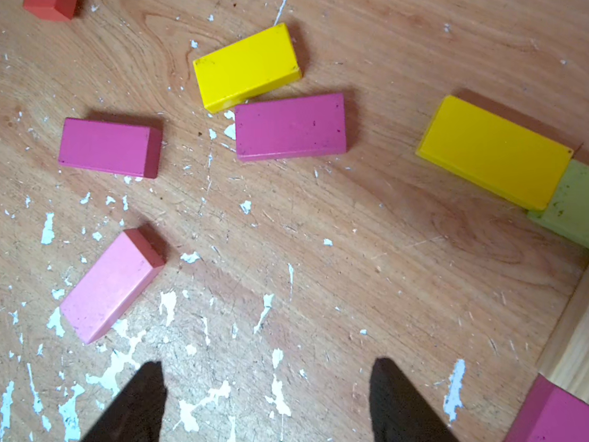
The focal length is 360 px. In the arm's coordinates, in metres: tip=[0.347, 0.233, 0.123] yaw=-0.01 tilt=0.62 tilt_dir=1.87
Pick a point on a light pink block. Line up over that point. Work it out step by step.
Light pink block: pixel (128, 265)
Where the gripper would land: (312, 300)
Offset right in the image: about -0.106 m
Offset up in the image: about 0.017 m
Image right, in the arm's axes = (cos(yaw), sin(yaw)) = (cos(-0.01), sin(-0.01)) = (1.000, -0.010)
Image up, in the arm's axes = (-sin(yaw), cos(yaw)) = (0.010, 1.000)
Move = offset right * image right + offset up * image up = -0.106 * (1.000, -0.010) + 0.017 * (0.010, 1.000) = (-0.106, 0.018) m
New position = tip + move = (0.347, 0.233) + (-0.106, 0.018) = (0.241, 0.251) m
Distance to move = sqrt((-0.106)^2 + 0.018^2) = 0.108 m
Lined up before the move (within 0.02 m)? 0.108 >= 0.02, so no
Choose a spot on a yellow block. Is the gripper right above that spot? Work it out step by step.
Yellow block: pixel (249, 68)
Where the gripper would land: (312, 300)
Offset right in the image: about -0.033 m
Offset up in the image: about 0.123 m
Image right, in the arm's axes = (cos(yaw), sin(yaw)) = (cos(-0.01), sin(-0.01)) = (1.000, -0.010)
Image up, in the arm's axes = (-sin(yaw), cos(yaw)) = (0.010, 1.000)
Move = offset right * image right + offset up * image up = -0.033 * (1.000, -0.010) + 0.123 * (0.010, 1.000) = (-0.032, 0.123) m
New position = tip + move = (0.347, 0.233) + (-0.032, 0.123) = (0.315, 0.356) m
Distance to move = sqrt((-0.032)^2 + 0.123^2) = 0.127 m
Lined up (within 0.02 m)? 0.127 >= 0.02, so no
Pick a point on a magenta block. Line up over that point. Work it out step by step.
Magenta block: pixel (561, 438)
Where the gripper would land: (312, 300)
Offset right in the image: about 0.112 m
Offset up in the image: about -0.048 m
Image right, in the arm's axes = (cos(yaw), sin(yaw)) = (cos(-0.01), sin(-0.01)) = (1.000, -0.010)
Image up, in the arm's axes = (-sin(yaw), cos(yaw)) = (0.010, 1.000)
Move = offset right * image right + offset up * image up = 0.112 * (1.000, -0.010) + (-0.048) * (0.010, 1.000) = (0.112, -0.049) m
New position = tip + move = (0.347, 0.233) + (0.112, -0.049) = (0.459, 0.184) m
Distance to move = sqrt(0.112^2 + (-0.049)^2) = 0.122 m
Lined up before the move (within 0.02 m)? 0.122 >= 0.02, so no
